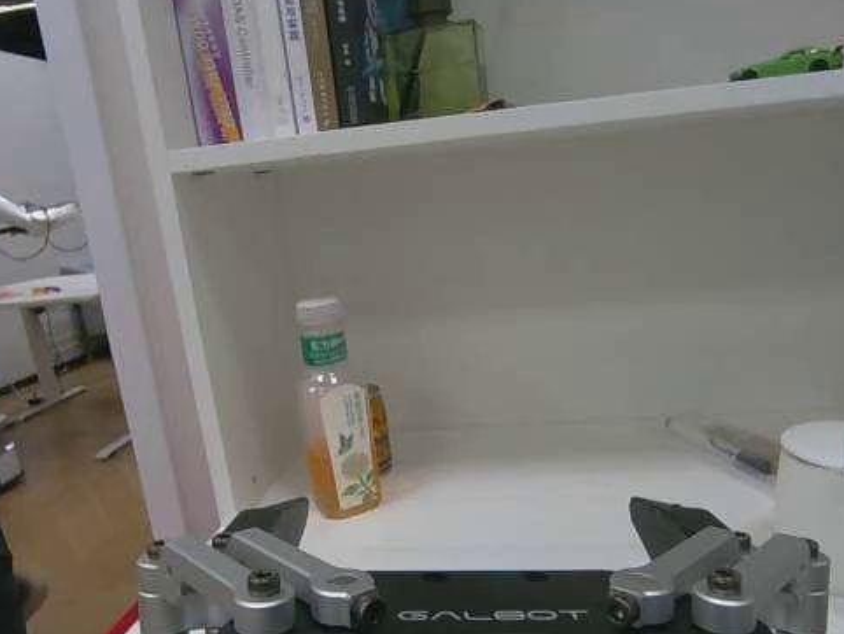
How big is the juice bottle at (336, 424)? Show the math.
Real size ≈ 20.4 cm
Endpoints: (319, 298), (349, 515)
Apparent size = √((349 − 319)² + (515 − 298)²) = 219 px
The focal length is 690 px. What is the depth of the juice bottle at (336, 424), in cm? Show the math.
Depth = focal length × real size ÷ apparent size = 690 × 20.4 ÷ 219 = 64.3 cm
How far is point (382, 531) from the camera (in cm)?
61.6
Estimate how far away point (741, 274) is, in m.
0.752
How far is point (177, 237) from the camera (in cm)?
58.4
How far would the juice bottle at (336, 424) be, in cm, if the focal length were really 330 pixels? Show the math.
Depth = focal length × real size ÷ apparent size = 330 × 20.4 ÷ 219 = 30.7 cm
